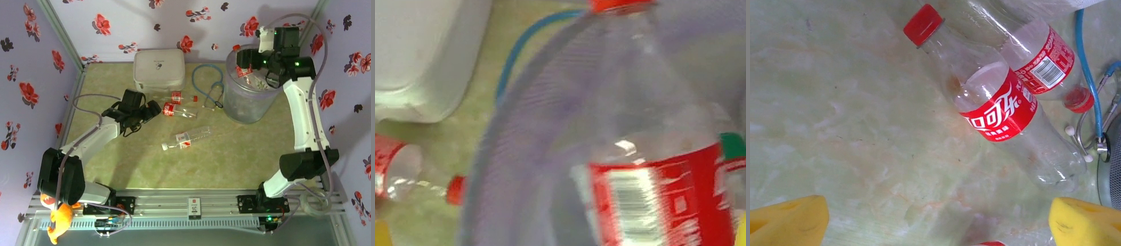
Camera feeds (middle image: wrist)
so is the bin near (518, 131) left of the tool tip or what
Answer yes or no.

yes

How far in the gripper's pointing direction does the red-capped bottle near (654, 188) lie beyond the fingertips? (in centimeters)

7.3 cm

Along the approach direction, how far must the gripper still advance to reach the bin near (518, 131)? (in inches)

4.3 in

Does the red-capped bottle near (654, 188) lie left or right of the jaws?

right

